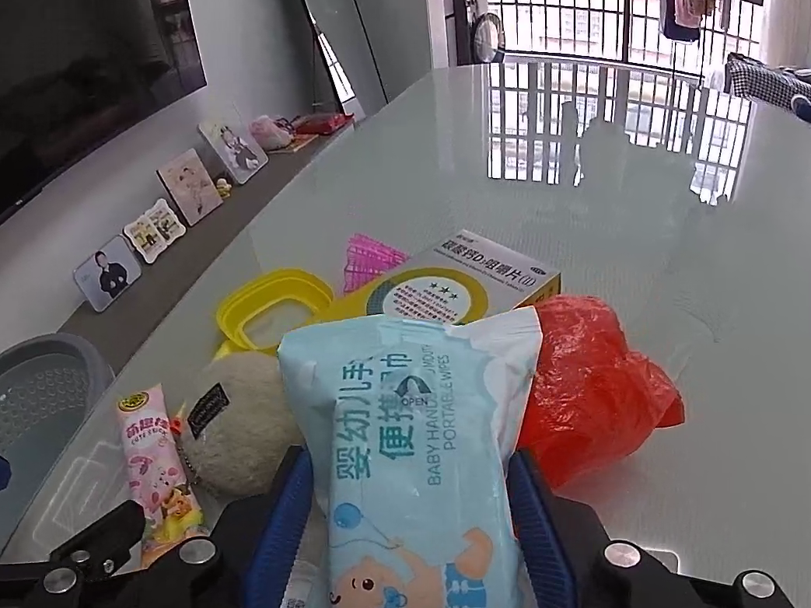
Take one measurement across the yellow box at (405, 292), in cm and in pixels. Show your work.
Real span ≈ 10.5 cm
Edge pixels: (315, 318), (530, 258)
Apparent span = √((530 − 315)² + (318 − 258)²) = 223 px
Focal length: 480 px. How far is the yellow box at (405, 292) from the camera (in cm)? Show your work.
Distance = focal length × real span ÷ apparent span = 480 × 10.5 ÷ 223 = 22.6 cm
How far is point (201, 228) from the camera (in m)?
1.209
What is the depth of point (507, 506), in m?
0.099
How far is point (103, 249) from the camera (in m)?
0.971
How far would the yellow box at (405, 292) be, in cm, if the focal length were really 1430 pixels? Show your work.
Distance = focal length × real span ÷ apparent span = 1430 × 10.5 ÷ 223 = 67.3 cm
